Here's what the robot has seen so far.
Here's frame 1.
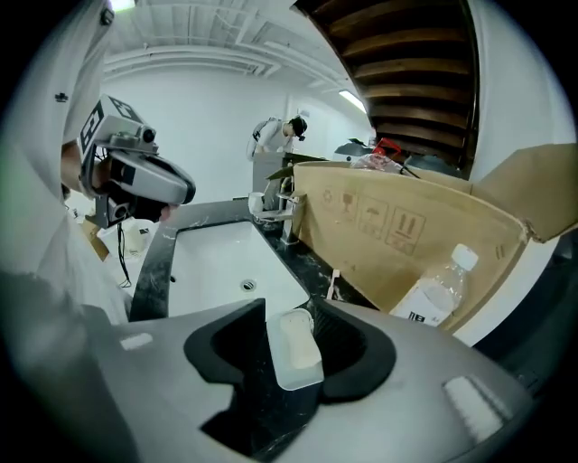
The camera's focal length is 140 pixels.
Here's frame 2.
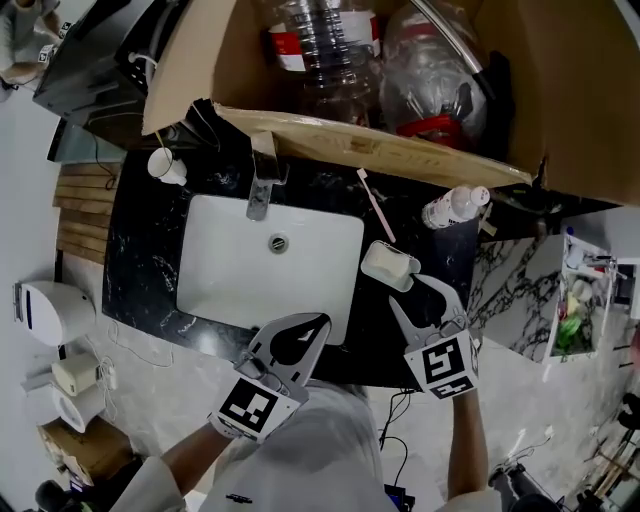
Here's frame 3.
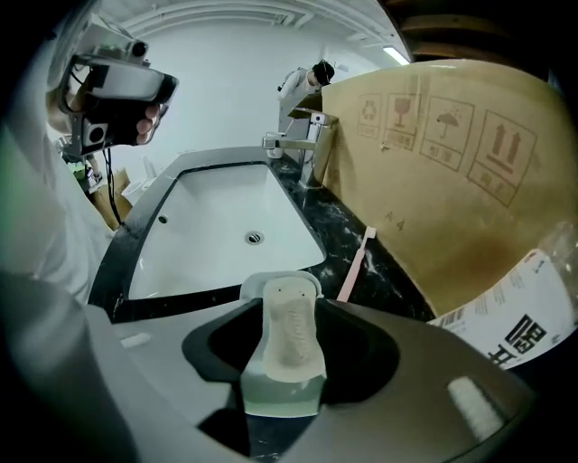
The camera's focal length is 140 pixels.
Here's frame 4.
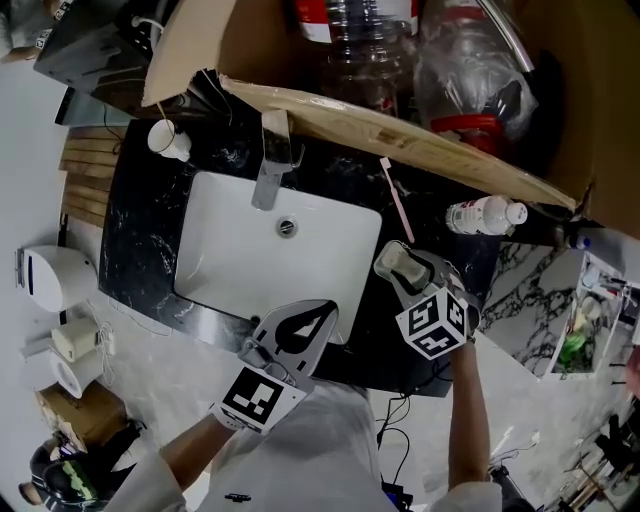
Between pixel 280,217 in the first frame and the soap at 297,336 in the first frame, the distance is 28.3 cm.
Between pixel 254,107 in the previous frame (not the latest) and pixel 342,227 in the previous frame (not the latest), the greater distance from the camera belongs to pixel 254,107 in the previous frame (not the latest).
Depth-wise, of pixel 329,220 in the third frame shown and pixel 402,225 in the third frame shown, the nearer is pixel 402,225 in the third frame shown.
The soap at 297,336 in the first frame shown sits 18.1 cm from the camera.
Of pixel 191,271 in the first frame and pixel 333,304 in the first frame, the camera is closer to pixel 333,304 in the first frame.
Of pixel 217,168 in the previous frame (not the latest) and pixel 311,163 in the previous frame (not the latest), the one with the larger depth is pixel 217,168 in the previous frame (not the latest).
